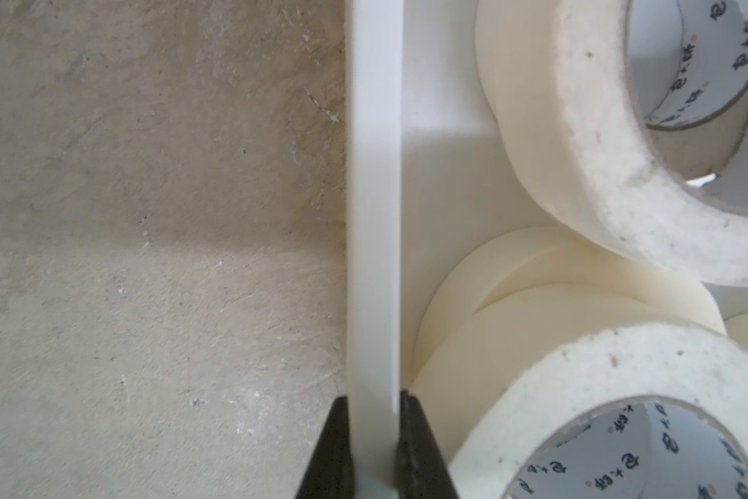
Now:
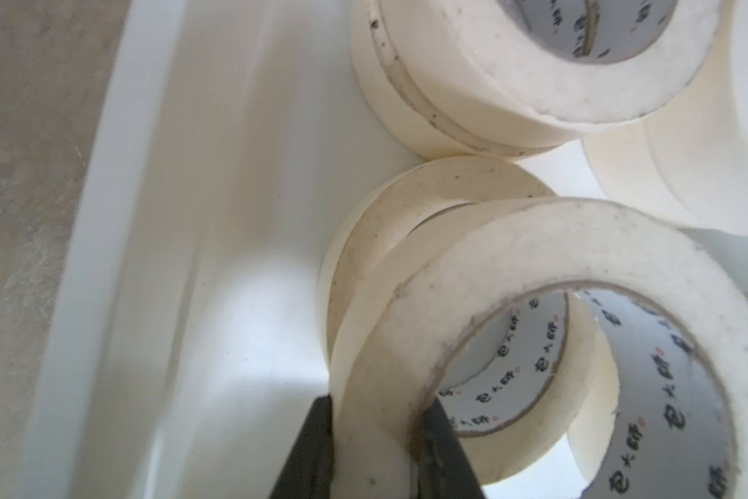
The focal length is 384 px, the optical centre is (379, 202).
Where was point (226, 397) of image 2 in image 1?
[404, 142]
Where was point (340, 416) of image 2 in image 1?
moved
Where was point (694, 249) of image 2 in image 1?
moved
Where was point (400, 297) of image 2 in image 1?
moved
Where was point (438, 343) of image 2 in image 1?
moved
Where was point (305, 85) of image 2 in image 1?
out of view
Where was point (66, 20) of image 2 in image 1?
out of view
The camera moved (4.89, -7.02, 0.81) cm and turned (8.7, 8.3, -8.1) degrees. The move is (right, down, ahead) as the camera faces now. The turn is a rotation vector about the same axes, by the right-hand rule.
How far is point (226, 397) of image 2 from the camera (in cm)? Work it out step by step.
Match in image 1: (404, 142)
Lens distortion: small, but non-square pixels can throw off triangulation
Estimated depth: about 15.0 cm
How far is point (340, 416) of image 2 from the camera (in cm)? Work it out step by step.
Match in image 1: it moved, so can't triangulate
Estimated depth: about 7.8 cm
